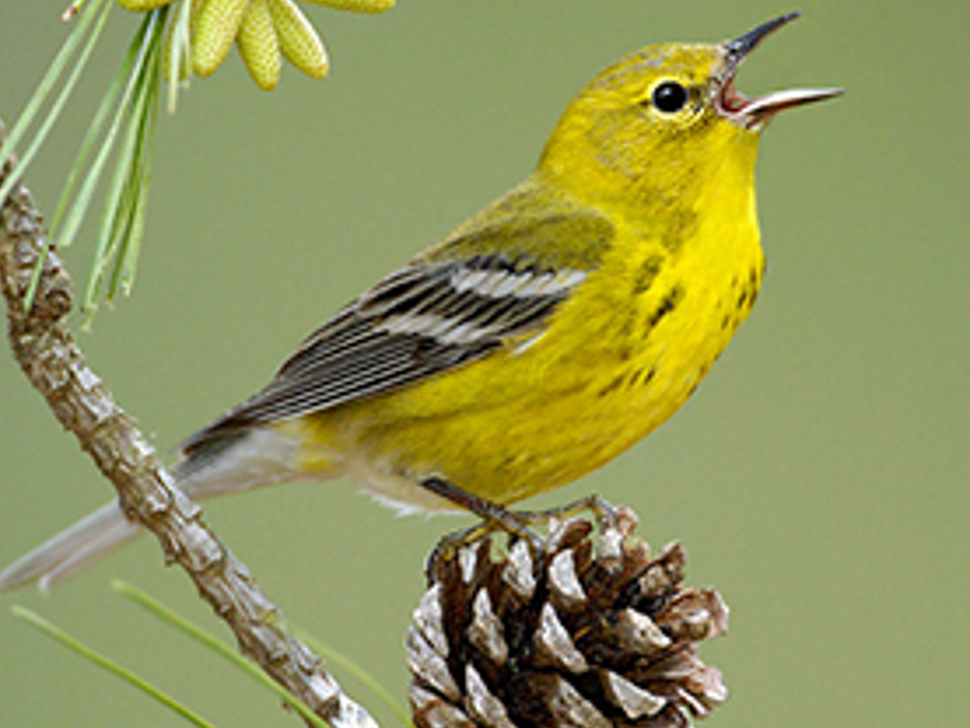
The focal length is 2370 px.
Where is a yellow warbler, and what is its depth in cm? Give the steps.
Pixel: (520, 316)
Endpoints: (1, 589), (835, 92)
Apparent span = sqrt((835 - 1)^2 + (589 - 92)^2) = 971 px
Actual span ≈ 12.8 cm
Depth = focal length * actual span / apparent span = 2370 * 12.8 / 971 = 31.2 cm
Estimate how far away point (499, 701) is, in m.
0.245
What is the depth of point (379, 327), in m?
0.322
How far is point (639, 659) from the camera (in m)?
0.247
